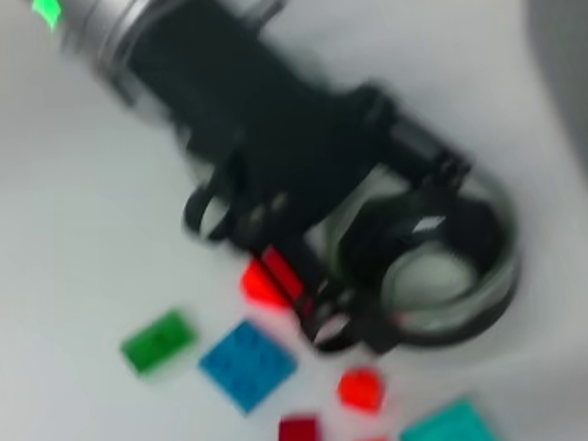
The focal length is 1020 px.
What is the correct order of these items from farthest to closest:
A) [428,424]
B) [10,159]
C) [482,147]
[10,159] > [482,147] > [428,424]

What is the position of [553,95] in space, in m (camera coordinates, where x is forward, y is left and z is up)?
(0.466, -0.113, 0.055)

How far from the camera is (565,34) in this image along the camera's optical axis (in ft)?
1.359

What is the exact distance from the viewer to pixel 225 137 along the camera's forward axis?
365 millimetres

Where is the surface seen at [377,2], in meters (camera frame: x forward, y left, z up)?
(0.555, -0.044, 0.115)

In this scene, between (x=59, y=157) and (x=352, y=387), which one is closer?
(x=352, y=387)

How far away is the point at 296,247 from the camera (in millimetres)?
388

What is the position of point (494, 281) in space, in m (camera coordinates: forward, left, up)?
(0.403, -0.077, -0.024)

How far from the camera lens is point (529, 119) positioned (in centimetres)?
49.3

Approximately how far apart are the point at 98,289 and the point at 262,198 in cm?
15.1

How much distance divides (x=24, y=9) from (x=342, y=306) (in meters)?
0.328

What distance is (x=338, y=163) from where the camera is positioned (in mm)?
380

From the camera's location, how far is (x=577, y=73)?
414 mm

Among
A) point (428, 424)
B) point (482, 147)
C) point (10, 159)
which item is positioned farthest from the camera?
point (10, 159)

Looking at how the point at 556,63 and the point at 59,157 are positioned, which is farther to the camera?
the point at 59,157

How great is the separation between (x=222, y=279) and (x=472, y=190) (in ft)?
0.414

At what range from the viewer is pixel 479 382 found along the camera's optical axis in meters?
0.426

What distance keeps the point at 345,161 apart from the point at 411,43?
172 millimetres

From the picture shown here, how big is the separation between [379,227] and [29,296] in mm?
181

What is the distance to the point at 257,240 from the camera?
0.380 metres

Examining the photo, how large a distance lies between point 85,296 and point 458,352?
7.07 inches

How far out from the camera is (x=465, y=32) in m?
0.531
